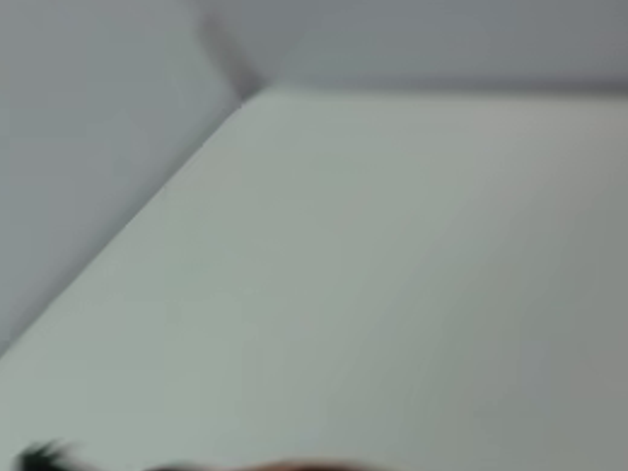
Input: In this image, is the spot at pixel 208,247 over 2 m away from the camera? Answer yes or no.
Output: No
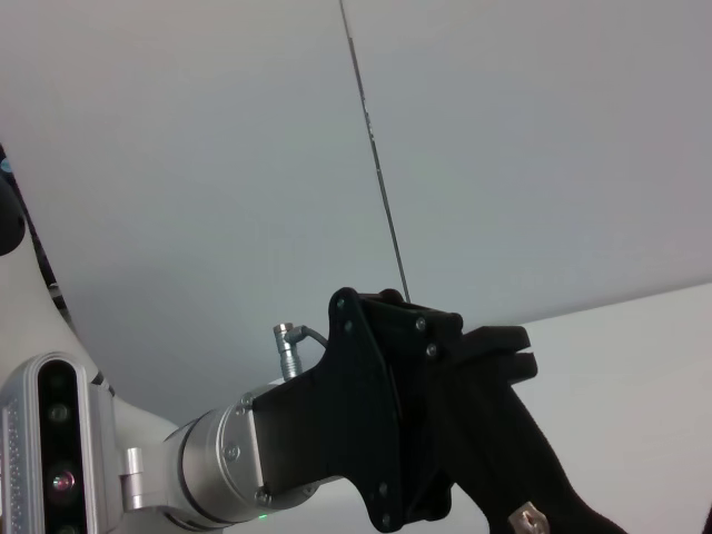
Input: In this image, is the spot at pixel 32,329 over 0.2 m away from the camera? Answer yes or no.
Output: Yes
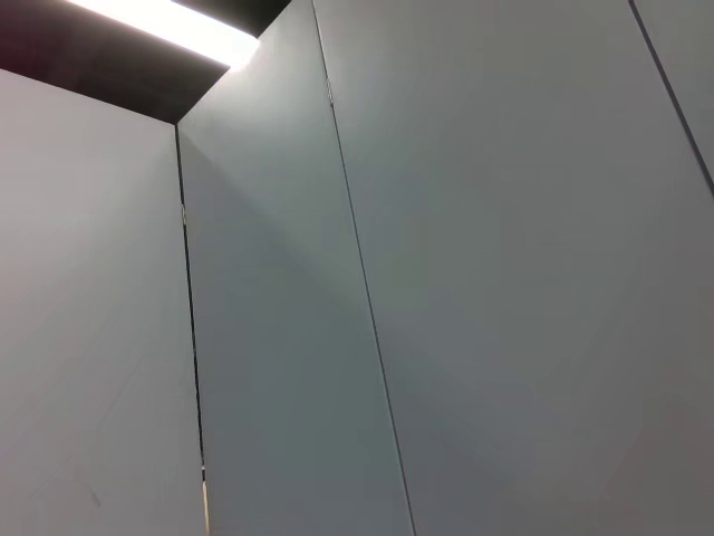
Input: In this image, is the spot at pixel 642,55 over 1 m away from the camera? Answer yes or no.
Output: No
